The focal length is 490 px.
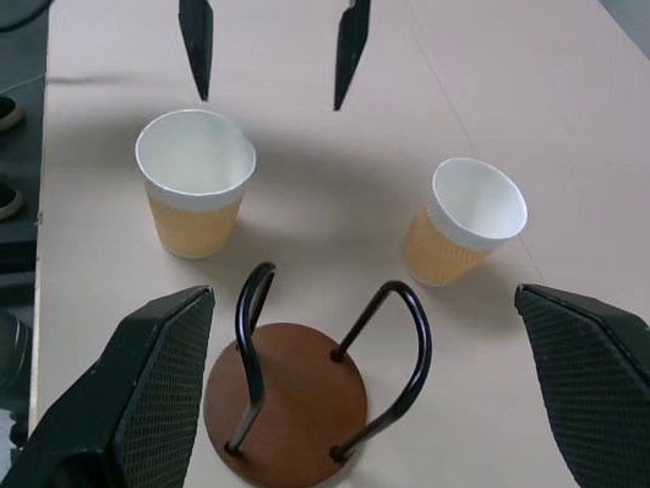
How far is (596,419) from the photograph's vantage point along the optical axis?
7.6 centimetres

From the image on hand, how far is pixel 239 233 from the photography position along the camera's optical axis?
0.371 meters

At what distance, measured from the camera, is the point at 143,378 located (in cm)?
6.6

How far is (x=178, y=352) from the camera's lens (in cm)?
7.9

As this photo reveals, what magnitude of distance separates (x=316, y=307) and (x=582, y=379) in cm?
27.9

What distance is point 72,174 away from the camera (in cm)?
36.3

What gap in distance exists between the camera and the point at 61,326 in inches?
11.87

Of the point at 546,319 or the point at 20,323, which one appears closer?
the point at 546,319

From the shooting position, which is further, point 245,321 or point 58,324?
point 58,324

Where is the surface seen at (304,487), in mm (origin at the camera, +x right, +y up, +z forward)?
(-12, -144, 282)

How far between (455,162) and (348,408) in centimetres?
18.9

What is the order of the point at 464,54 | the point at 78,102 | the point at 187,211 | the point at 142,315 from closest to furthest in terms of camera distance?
the point at 142,315, the point at 187,211, the point at 78,102, the point at 464,54

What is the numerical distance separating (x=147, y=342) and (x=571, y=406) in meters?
0.071

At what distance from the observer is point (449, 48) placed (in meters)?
0.580

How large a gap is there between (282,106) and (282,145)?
0.050 meters

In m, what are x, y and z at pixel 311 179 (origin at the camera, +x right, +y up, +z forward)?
(-0.012, 0.055, 0.417)

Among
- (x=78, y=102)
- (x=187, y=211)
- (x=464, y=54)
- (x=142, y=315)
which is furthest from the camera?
(x=464, y=54)

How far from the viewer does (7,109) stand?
1177mm

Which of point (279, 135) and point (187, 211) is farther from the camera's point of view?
point (279, 135)

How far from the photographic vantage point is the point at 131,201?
0.364m

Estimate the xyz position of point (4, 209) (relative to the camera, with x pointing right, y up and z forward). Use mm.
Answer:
(-705, 77, 1037)

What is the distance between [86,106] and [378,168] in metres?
0.258

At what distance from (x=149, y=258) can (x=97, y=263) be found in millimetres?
35
